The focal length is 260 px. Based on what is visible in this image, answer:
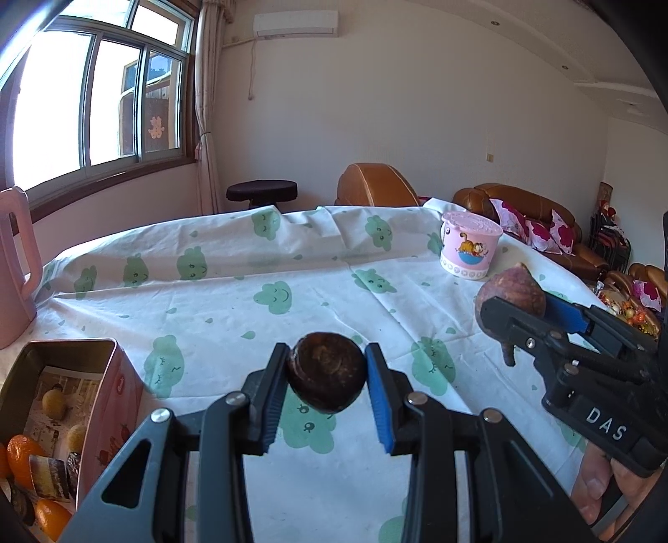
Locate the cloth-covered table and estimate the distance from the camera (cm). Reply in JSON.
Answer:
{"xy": [234, 301], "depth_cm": 27.7}

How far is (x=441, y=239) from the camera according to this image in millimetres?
428

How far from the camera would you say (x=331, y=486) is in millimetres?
118

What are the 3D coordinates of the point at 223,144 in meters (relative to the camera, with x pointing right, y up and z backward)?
(-0.995, 1.359, -2.045)

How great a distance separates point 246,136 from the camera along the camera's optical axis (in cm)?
203.2

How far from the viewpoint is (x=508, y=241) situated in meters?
0.374

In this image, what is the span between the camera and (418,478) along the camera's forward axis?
0.046 meters

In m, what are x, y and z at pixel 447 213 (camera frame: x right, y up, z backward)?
(0.196, 0.118, -0.371)

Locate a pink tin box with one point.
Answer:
(109, 401)

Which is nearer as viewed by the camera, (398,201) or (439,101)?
(398,201)

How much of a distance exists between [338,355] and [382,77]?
2.617 m

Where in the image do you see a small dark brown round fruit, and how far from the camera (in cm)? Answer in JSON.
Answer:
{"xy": [326, 372], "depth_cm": 10.1}

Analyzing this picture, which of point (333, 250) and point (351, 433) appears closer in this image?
point (351, 433)

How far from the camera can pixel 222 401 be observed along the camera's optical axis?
0.073 metres

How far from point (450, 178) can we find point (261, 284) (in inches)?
102.09

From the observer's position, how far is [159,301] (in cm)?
26.0

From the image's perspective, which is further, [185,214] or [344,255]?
[185,214]

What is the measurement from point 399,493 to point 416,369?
10.8cm

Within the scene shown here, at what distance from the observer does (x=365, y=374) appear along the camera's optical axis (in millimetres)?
106

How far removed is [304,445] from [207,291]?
21.9cm
